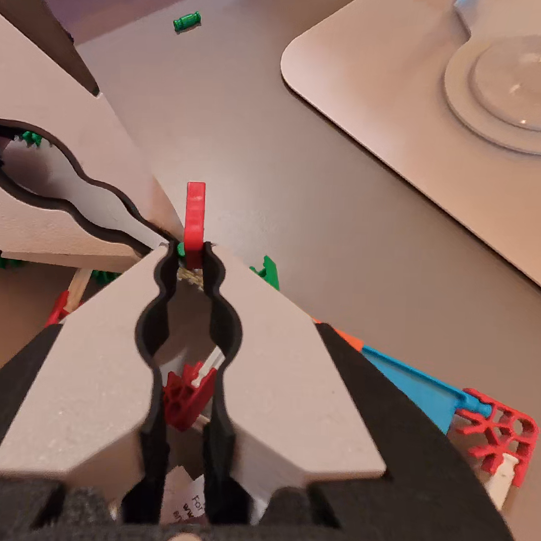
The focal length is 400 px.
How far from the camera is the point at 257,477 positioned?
0.070 meters

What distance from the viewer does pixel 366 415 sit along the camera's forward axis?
77mm

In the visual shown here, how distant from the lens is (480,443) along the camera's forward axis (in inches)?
6.52

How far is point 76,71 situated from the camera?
0.114m

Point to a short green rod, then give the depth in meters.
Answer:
(186, 20), 0.253 meters

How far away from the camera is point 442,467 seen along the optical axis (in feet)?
0.230

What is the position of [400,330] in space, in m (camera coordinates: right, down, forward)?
(0.052, 0.027, 0.185)

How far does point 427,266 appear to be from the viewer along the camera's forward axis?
0.199m

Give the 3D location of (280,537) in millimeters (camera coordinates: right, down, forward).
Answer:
(1, 35, 51)

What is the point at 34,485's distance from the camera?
0.053 metres

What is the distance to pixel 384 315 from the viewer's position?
0.187 metres
